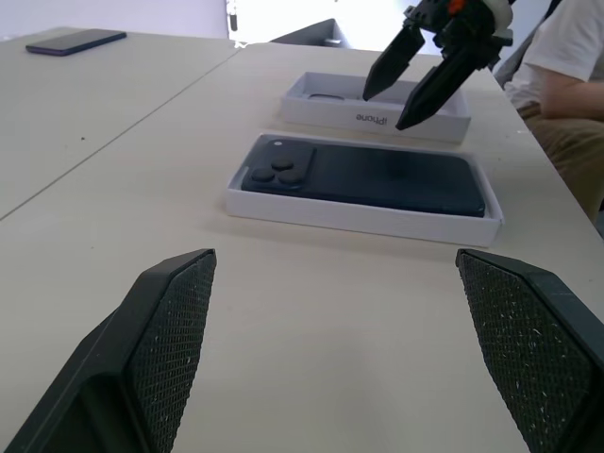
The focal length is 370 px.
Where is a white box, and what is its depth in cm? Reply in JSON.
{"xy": [338, 109], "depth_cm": 37.0}
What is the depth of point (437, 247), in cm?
23.9
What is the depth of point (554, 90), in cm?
86.4
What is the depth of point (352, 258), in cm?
22.7
